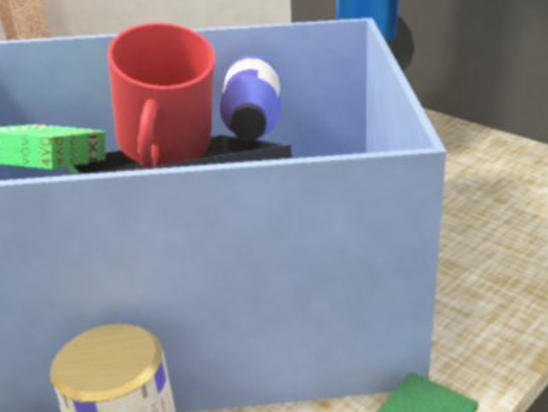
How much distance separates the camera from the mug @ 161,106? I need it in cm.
Approx. 58.2 cm

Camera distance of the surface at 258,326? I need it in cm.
Approx. 53.6 cm

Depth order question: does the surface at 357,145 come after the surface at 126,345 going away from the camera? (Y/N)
Y

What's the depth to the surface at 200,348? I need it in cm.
Approx. 54.4 cm

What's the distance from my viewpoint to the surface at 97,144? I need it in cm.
Approx. 67.3 cm

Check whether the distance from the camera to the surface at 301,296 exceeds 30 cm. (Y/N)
Y

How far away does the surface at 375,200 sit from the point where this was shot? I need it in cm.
Approx. 48.4 cm

